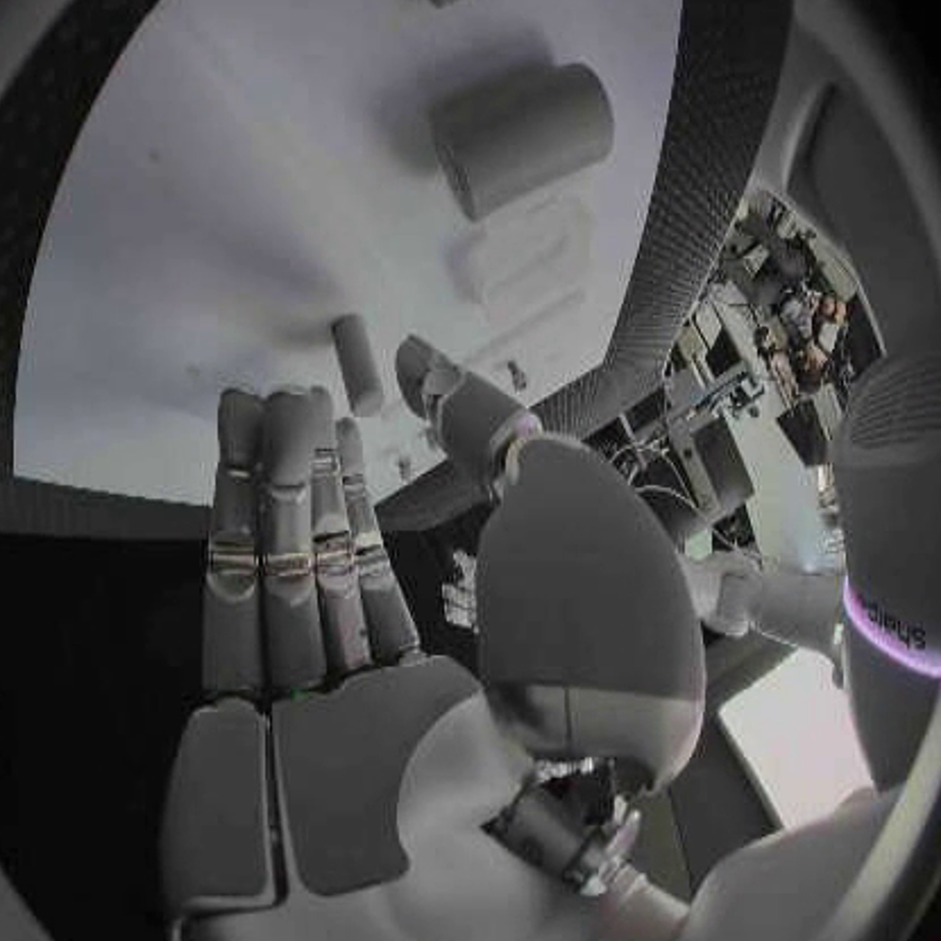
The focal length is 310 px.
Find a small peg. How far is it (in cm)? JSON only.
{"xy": [357, 359], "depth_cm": 12.4}
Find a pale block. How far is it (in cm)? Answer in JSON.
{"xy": [527, 248], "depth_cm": 14.8}
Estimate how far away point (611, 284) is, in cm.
21.5
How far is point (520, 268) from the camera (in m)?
0.161
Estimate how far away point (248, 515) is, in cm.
8.8
